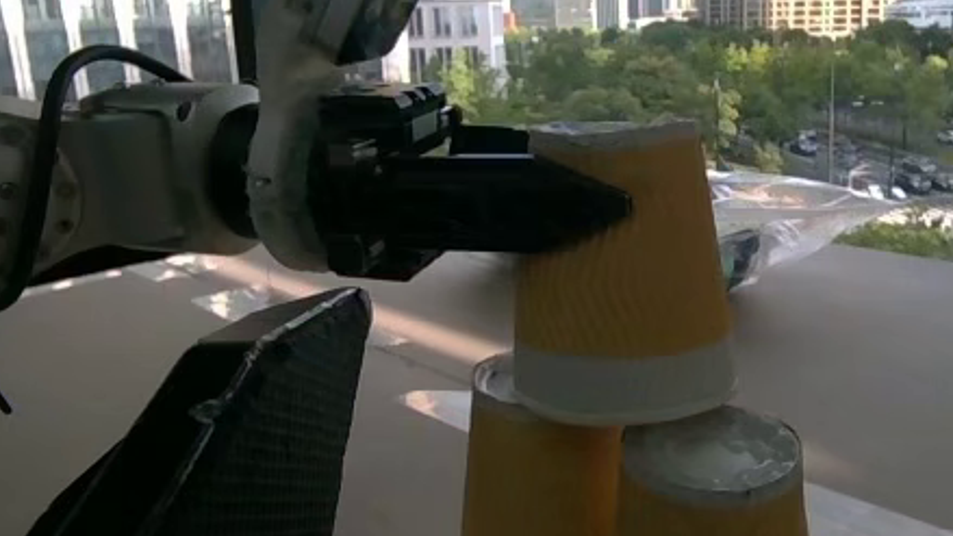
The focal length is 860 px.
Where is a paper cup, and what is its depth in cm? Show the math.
Position in the image: (624, 309)
Edges: (615, 124), (626, 424)
Apparent size = √((626 − 615)² + (424 − 124)²) = 300 px
Real size ≈ 8.5 cm
Depth = focal length × real size / apparent size = 860 × 8.5 / 300 = 24.4 cm
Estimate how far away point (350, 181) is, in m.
0.260
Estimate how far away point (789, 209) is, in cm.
64.8
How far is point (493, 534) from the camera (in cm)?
27.7
